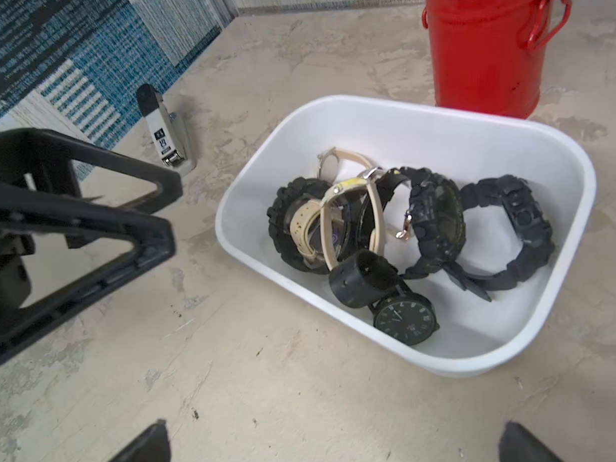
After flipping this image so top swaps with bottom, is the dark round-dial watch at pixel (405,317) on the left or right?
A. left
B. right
B
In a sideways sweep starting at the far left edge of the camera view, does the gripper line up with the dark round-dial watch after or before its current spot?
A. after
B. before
A
